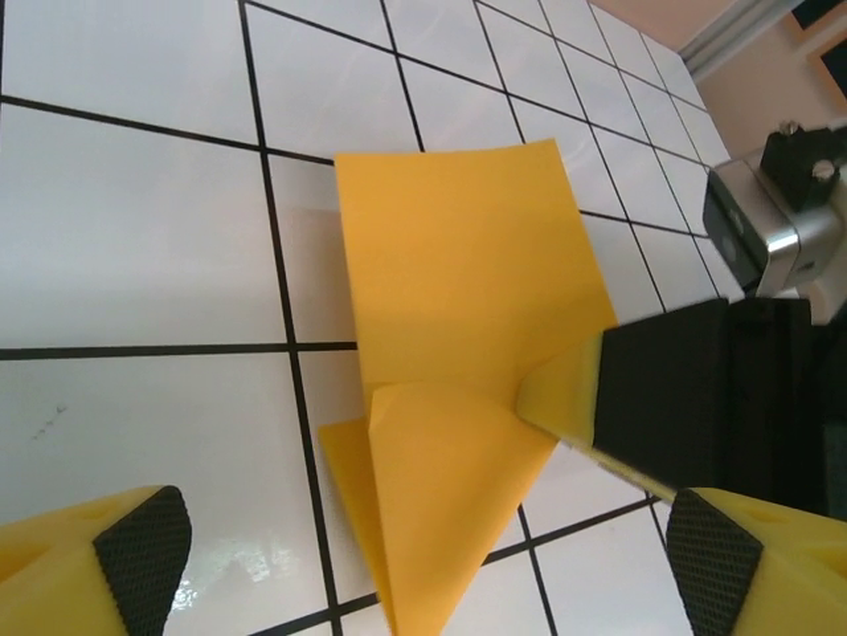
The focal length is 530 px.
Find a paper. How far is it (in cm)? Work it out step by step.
Location: (478, 281)
Opposite edges: (454, 607), (480, 151)
Size in the image = √((480 - 454)² + (607 - 151)²) = 457 px
True size ≈ 18.5 cm
Depth = focal length × true size / size in the image = 530 × 18.5 / 457 = 21.5 cm
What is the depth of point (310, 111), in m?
0.28
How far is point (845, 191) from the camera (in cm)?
15.5
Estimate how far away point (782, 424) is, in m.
0.14
